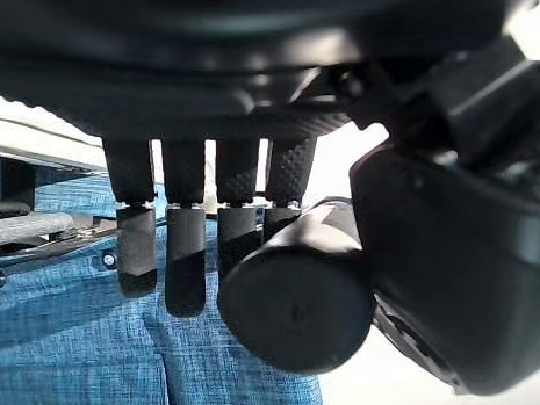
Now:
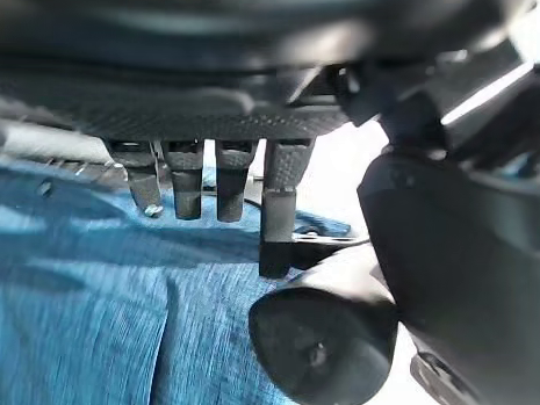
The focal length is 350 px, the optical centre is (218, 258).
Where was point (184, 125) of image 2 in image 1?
on the gripper
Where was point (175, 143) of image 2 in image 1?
on the gripper
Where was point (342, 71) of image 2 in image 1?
on the gripper
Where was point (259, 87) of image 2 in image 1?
on the gripper
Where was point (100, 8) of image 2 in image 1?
on the gripper
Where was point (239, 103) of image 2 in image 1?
on the gripper
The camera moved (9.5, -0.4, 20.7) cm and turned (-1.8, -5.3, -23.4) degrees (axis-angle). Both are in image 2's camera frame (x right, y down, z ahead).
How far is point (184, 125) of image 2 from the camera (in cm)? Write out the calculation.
In image 1: it moves with the camera, so can't triangulate
Estimated depth ≈ 7.7 cm
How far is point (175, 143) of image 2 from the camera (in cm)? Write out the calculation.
In image 1: it moves with the camera, so can't triangulate
Estimated depth ≈ 10.9 cm
